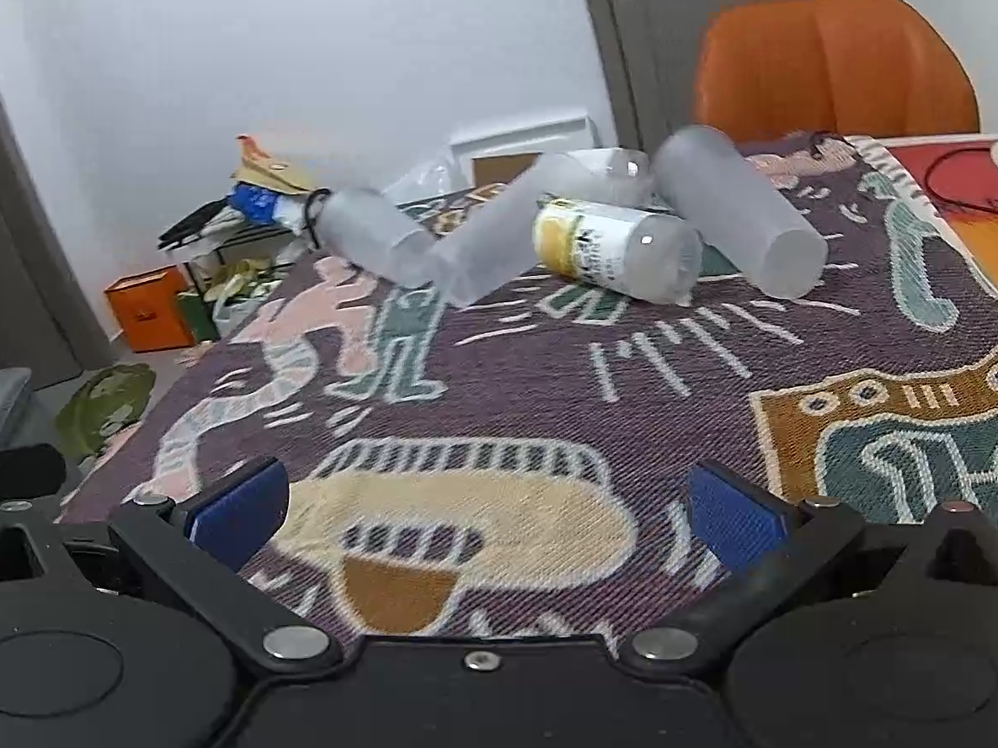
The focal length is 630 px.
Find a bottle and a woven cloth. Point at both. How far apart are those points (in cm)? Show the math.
Bottle: at (643, 255), depth ≈ 41.4 cm
Woven cloth: at (489, 464), depth ≈ 34.4 cm
Gap in the image plane ≈ 16.2 cm
Depth gap = 41.4 - 34.4 = 7.0 cm
Straight-line distance = √(gap in the image plane² + depth gap²) = √(16.2² + 7.0²) = 17.6 cm
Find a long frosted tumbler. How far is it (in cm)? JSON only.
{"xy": [705, 179], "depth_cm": 46.5}
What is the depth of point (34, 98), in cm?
221.5
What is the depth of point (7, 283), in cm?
242.2
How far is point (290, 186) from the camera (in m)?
2.059
